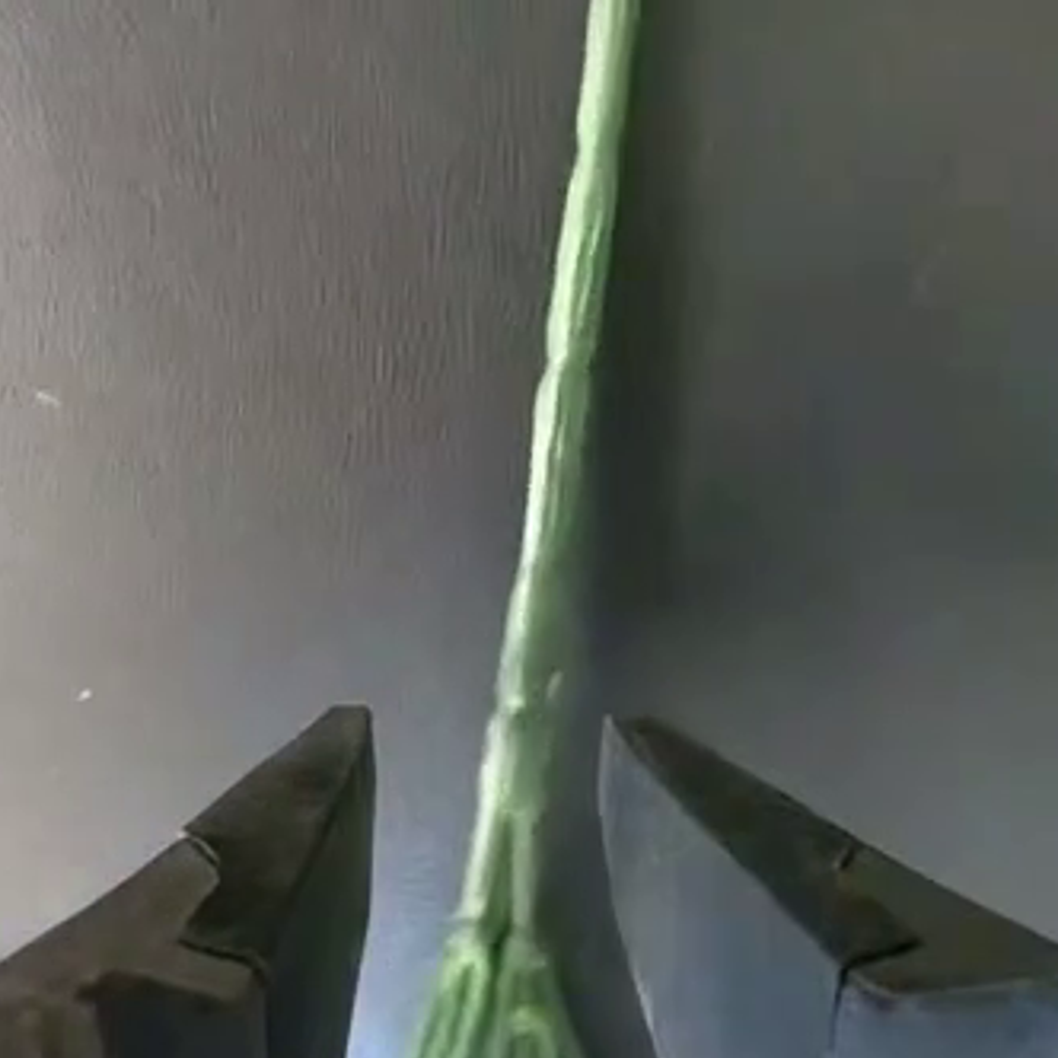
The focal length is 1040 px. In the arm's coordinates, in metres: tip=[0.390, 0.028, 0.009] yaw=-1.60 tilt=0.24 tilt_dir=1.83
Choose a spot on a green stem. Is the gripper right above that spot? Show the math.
Green stem: pixel (543, 575)
Going straight down, the gripper lands at: (517, 701)
Offset right in the picture ≈ 0.003 m
Offset up in the picture ≈ 0.016 m
Picture right, in the arm's axes = (cos(yaw), sin(yaw)) = (cos(-1.60), sin(-1.60)) = (-0.029, -1.000)
Picture up, in the arm's axes = (-sin(yaw), cos(yaw)) = (1.000, -0.029)
Move = offset right × picture right + offset up × picture up = 0.003 × (-0.029, -1.000) + 0.016 × (1.000, -0.029) = (0.016, -0.003) m
Target = tip + move = (0.390, 0.028) + (0.016, -0.003) = (0.406, 0.025) m
Length of the move = √(0.016² + (-0.003)²) = 0.016 m
Lined up (within 0.02 m)? 0.016 < 0.02, so yes
